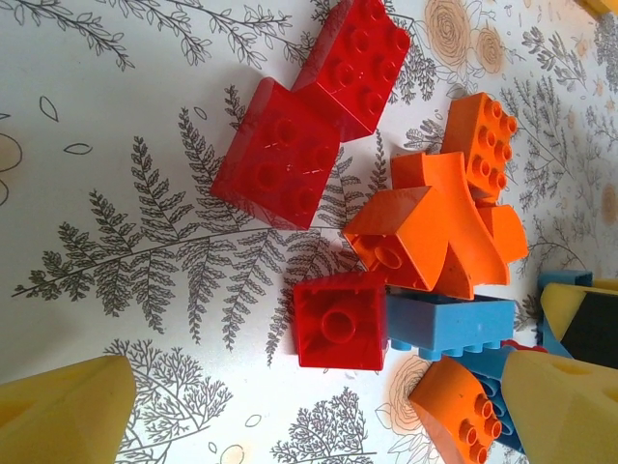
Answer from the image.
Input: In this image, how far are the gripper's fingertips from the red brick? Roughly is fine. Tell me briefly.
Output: From the end effector fingertips to the red brick it is 2 inches.
